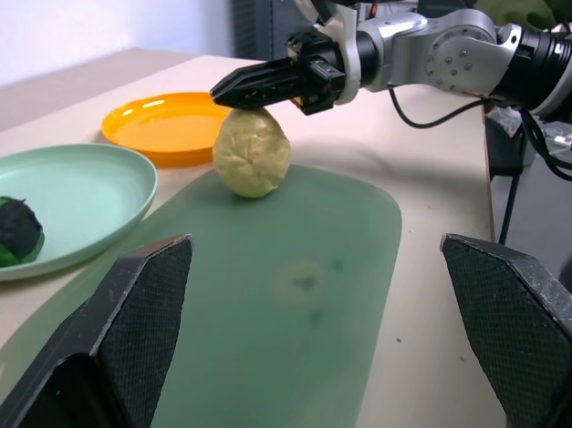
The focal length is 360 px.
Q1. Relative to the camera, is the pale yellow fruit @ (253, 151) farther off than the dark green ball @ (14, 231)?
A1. Yes.

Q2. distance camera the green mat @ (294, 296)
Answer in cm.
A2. 24.9

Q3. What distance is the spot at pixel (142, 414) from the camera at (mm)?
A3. 65

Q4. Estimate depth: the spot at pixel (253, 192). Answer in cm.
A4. 33.8

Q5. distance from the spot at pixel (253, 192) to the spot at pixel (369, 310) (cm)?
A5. 15.5

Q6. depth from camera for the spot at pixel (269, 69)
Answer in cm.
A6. 30.7

